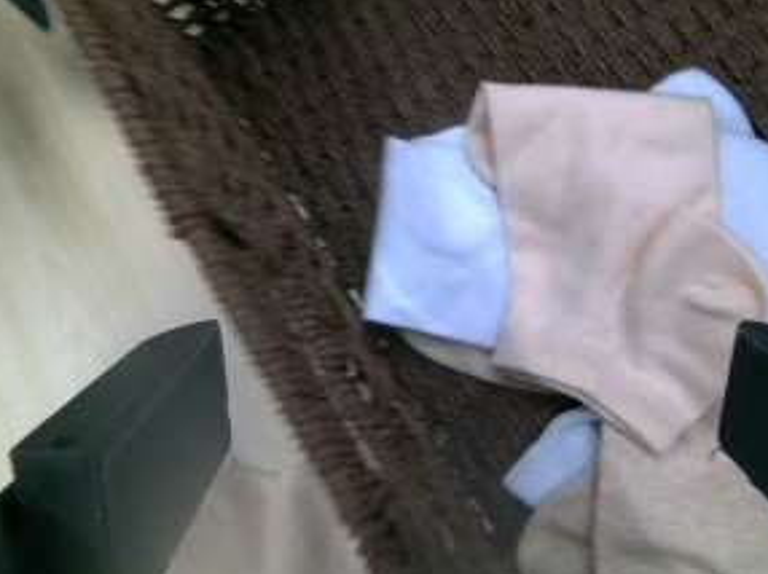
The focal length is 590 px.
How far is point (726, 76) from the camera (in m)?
0.244
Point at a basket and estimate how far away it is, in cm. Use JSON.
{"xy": [261, 81], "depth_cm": 27.3}
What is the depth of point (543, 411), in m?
0.227
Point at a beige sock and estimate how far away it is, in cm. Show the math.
Location: (637, 285)
Opposite edges: (606, 92), (645, 447)
Size in the image = sqrt((645 - 606)^2 + (447 - 92)^2) = 357 px
Actual size: about 12.8 cm
Depth = focal length * actual size / size in the image = 590 * 12.8 / 357 = 21.2 cm
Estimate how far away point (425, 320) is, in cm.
22.3
